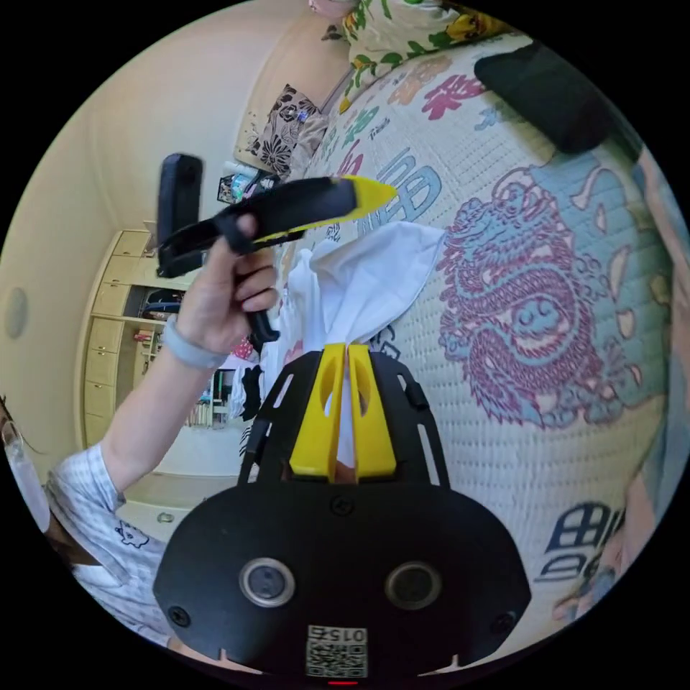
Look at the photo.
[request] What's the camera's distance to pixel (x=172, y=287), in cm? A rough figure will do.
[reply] Maybe 212 centimeters.
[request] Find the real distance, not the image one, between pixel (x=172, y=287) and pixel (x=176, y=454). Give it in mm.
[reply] I get 2459 millimeters.
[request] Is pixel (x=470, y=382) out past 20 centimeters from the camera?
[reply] no
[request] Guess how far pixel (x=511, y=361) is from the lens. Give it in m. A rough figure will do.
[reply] Roughly 0.10 meters from the viewpoint.
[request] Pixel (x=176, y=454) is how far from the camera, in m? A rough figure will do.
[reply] That's 2.23 meters.
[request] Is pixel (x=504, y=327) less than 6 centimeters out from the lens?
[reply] no
